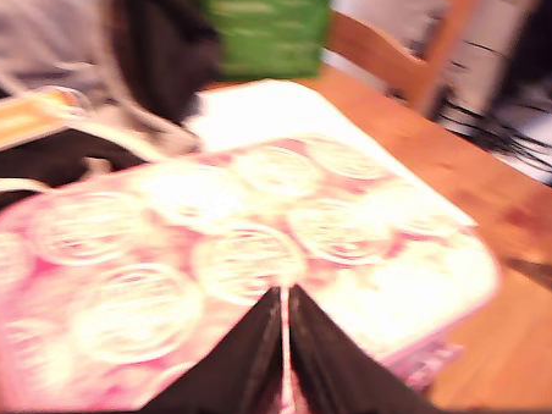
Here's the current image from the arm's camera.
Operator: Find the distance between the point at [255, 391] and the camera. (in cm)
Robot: 9.1
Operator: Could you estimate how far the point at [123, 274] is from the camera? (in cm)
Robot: 27.0
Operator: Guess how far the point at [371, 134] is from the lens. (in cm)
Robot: 62.4
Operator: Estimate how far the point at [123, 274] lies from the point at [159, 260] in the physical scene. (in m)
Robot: 0.019
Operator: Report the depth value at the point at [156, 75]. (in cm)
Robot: 52.7
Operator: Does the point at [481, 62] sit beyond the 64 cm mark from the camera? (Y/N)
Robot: Y
